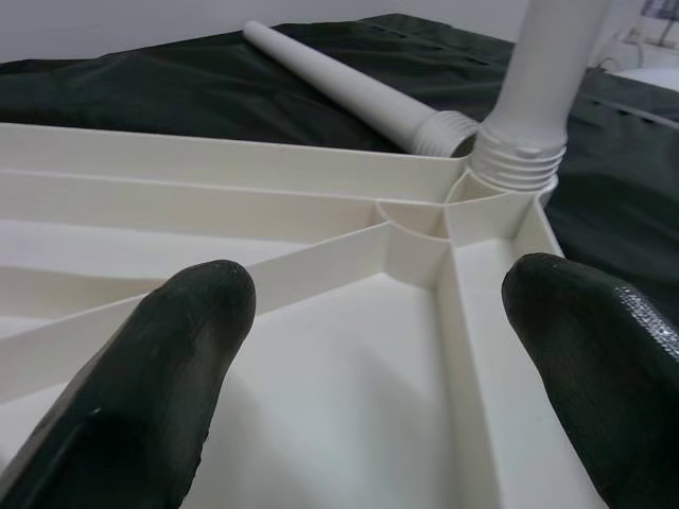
Camera distance of the point at column 421, row 454? Use centimeters. Round it.
=> About 14cm.
Camera distance of the point at column 210, row 120? Use centimeters. Round it.
=> About 35cm.
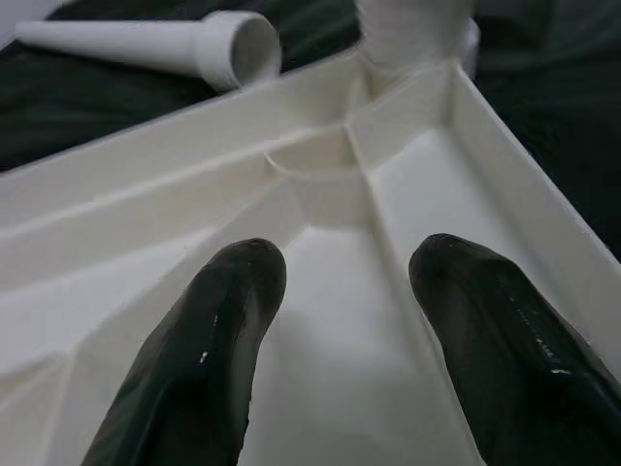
Camera distance of the point at column 51, row 368? Use centimeters. Round it.
=> About 14cm.
Camera distance of the point at column 268, row 264? Use centimeters. Round it.
=> About 9cm.
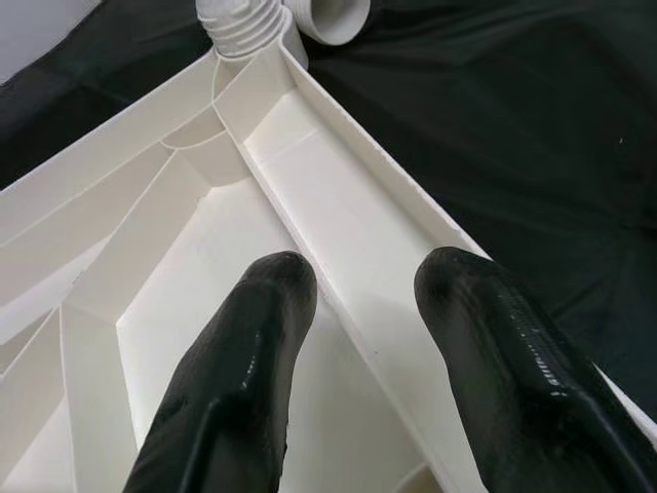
Camera distance of the point at column 34, row 270? Use centimeters. Round it.
=> About 25cm.
Camera distance of the point at column 590, row 155? Use centimeters. Round it.
=> About 16cm.
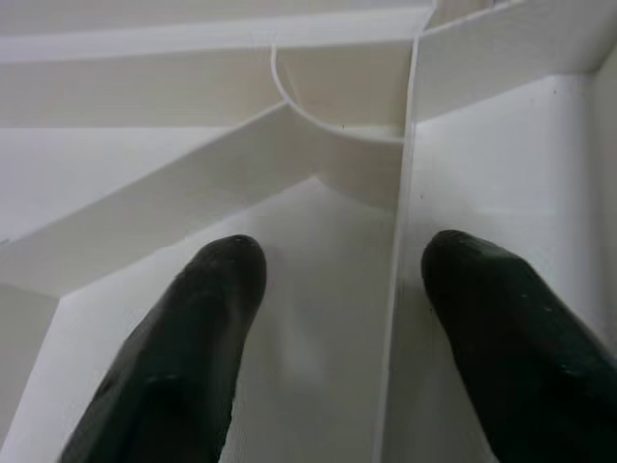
Camera distance of the point at column 272, row 220? Use centimeters. Round it.
=> About 13cm.
Camera distance of the point at column 560, row 76? Use centimeters. Round it.
=> About 12cm.
